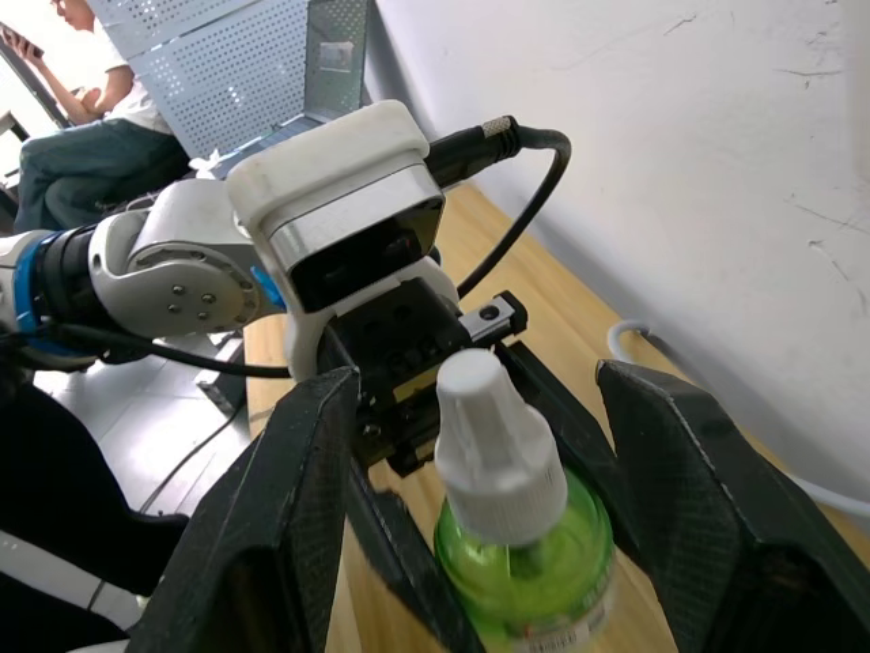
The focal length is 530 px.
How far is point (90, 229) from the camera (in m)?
0.24
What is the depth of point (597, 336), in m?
0.37
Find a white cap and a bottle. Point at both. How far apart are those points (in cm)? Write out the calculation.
White cap: at (496, 456), depth ≈ 9.9 cm
Bottle: at (524, 536), depth ≈ 10.7 cm
Gap in the image plane ≈ 1.9 cm
Depth gap = 10.7 − 9.9 = 0.8 cm
Distance = √(gap in the image plane² + depth gap²) = √(1.9² + 0.8²) = 2.1 cm
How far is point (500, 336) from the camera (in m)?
0.16
